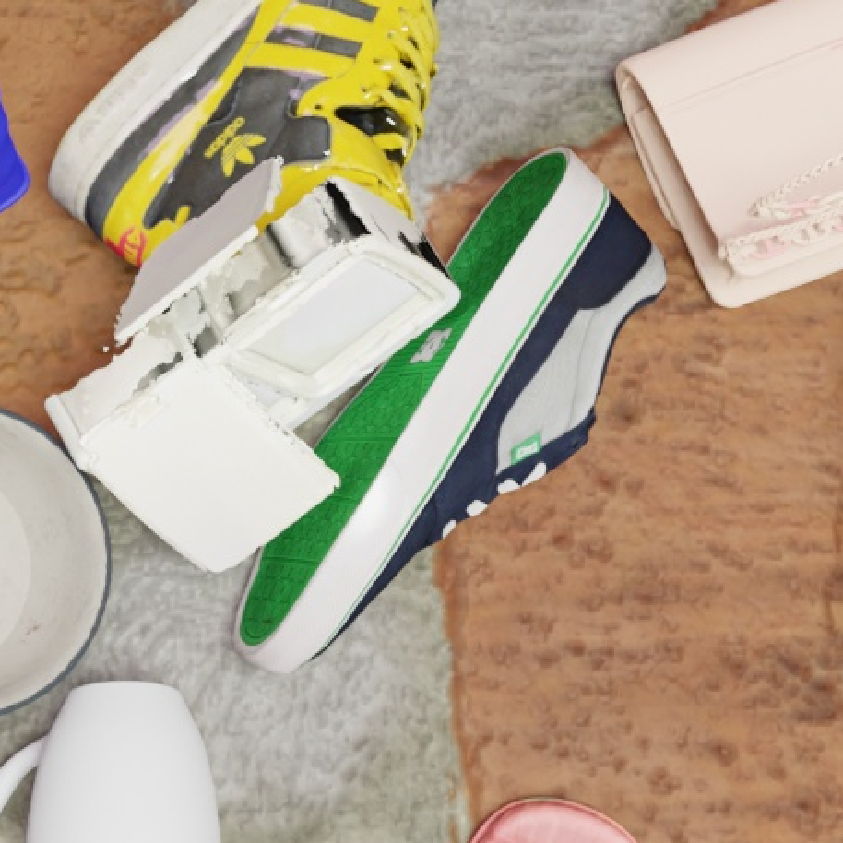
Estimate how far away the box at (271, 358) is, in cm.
58.7
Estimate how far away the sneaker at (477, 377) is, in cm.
66.0
